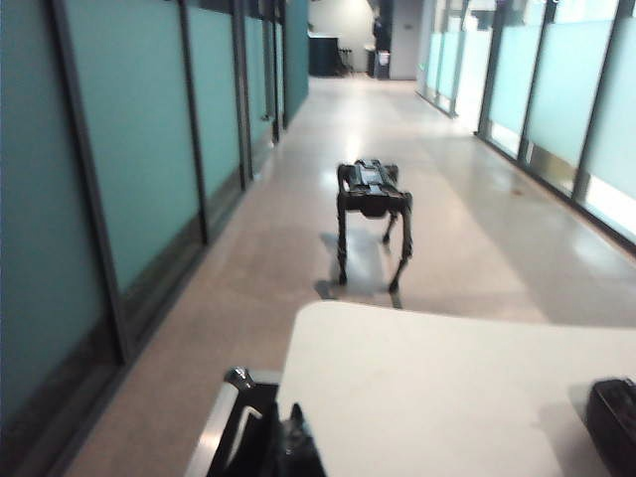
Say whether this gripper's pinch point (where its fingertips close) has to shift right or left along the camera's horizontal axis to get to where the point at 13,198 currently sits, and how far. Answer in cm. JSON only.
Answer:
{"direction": "left", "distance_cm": 64.9}

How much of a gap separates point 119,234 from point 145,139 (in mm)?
369

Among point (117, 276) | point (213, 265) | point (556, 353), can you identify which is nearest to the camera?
point (556, 353)

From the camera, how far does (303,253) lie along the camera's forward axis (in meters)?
2.373

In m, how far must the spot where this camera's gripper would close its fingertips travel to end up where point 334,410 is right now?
0.371

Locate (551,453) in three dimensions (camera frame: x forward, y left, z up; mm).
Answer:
(404, -200, -191)

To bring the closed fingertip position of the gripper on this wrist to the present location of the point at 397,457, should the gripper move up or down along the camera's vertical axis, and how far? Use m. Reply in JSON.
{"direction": "down", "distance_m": 0.153}

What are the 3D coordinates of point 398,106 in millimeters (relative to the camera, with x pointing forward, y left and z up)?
(6601, -1058, 1943)

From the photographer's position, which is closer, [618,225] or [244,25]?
[618,225]

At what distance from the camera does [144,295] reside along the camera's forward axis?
1.678 metres

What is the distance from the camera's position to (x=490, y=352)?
531 mm

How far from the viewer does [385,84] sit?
7.804m

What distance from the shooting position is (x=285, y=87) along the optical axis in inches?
193.77

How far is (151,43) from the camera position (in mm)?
1618

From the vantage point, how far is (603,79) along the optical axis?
2770 mm

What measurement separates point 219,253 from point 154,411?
1093 millimetres

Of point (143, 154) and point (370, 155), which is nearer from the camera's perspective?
point (143, 154)

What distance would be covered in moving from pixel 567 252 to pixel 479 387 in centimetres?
225.3

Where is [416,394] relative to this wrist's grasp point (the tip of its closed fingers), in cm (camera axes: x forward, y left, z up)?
(37.1, -10.2, -12.1)

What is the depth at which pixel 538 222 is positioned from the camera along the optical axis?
2846 millimetres

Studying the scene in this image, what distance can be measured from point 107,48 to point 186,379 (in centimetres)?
104.7

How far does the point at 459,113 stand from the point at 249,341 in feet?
16.229

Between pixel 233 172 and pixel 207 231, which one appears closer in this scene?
pixel 207 231

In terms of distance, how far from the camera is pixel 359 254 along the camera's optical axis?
2369mm

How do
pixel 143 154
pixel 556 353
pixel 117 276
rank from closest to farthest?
pixel 556 353, pixel 117 276, pixel 143 154

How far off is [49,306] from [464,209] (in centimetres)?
254.8

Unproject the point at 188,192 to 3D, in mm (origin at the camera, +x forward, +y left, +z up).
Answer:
(2074, 634, 218)
